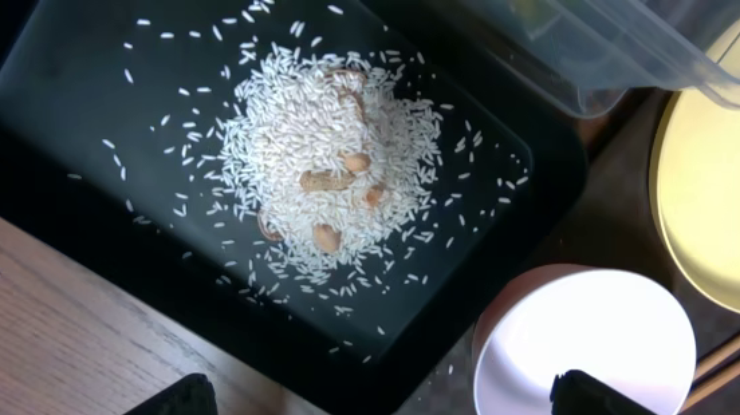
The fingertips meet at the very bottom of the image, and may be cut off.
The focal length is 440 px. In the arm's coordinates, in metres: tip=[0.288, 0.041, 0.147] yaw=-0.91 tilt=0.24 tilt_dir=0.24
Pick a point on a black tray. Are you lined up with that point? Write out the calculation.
Black tray: at (66, 105)
Going straight down, the gripper lands at: (352, 237)
Error right in the image ≈ -0.143 m
Error up in the image ≈ 0.070 m
Image right, in the arm's axes = (cos(yaw), sin(yaw)) = (cos(-0.91), sin(-0.91)) = (0.614, -0.790)
Image up, in the arm's axes = (-sin(yaw), cos(yaw)) = (0.790, 0.614)
Move = error right * image right + error up * image up = -0.143 * (0.614, -0.790) + 0.070 * (0.790, 0.614) = (-0.033, 0.156) m
New position = tip + move = (0.288, 0.041) + (-0.033, 0.156) = (0.255, 0.197) m
Length of the move = sqrt((-0.033)^2 + 0.156^2) = 0.159 m
Lined up (within 0.02 m)? 0.159 >= 0.02, so no
